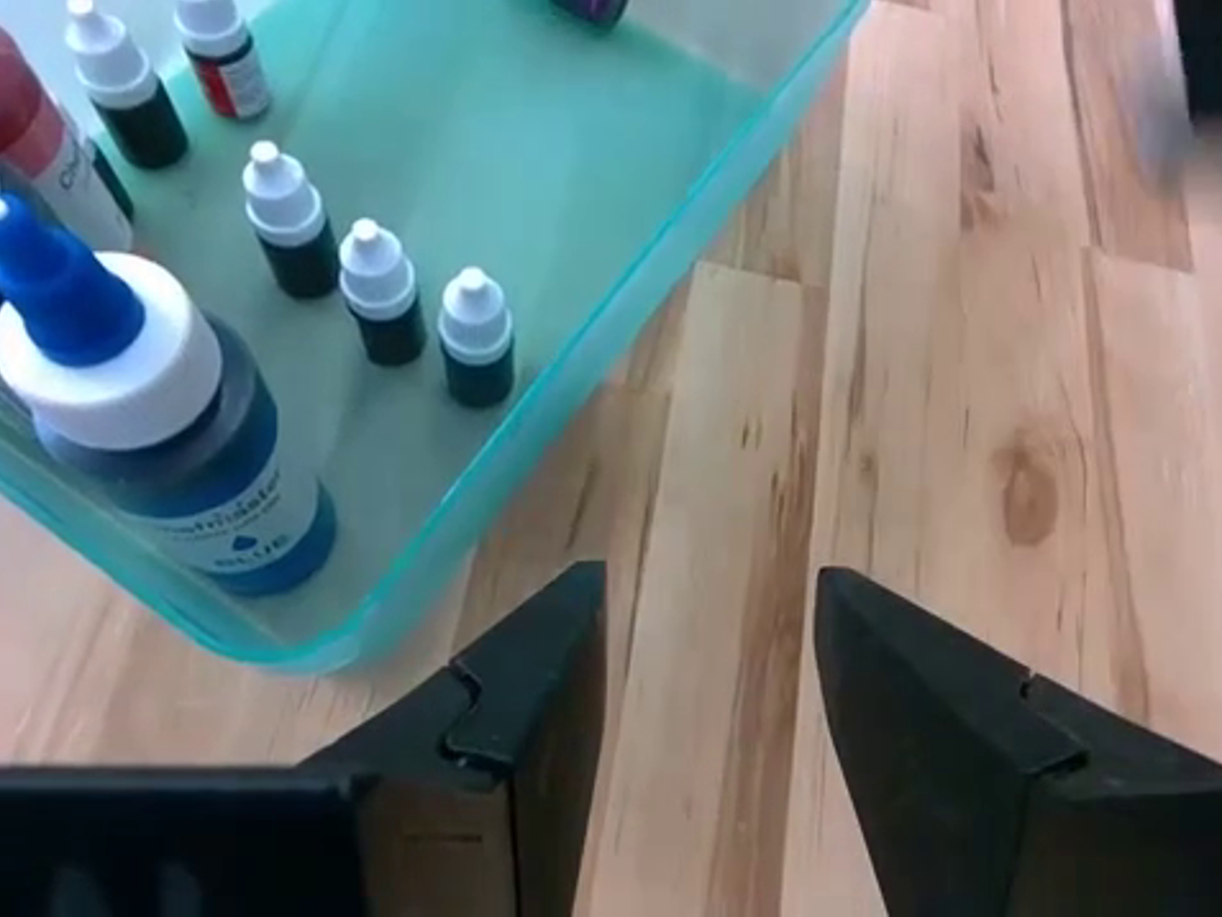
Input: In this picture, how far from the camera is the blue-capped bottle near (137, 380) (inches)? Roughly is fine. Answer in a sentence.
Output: The blue-capped bottle near (137, 380) sits 5in from the camera.
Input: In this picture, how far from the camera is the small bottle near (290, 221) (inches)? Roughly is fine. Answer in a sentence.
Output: The small bottle near (290, 221) sits 8in from the camera.
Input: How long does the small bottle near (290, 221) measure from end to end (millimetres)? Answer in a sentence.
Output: In real life, the small bottle near (290, 221) is about 46mm long.
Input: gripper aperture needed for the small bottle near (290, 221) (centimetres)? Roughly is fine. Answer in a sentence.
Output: The small bottle near (290, 221) is roughly 2cm across.
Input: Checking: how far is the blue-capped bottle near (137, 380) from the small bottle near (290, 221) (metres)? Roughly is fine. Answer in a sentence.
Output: As the crow flies, the blue-capped bottle near (137, 380) to the small bottle near (290, 221) is 0.10m.
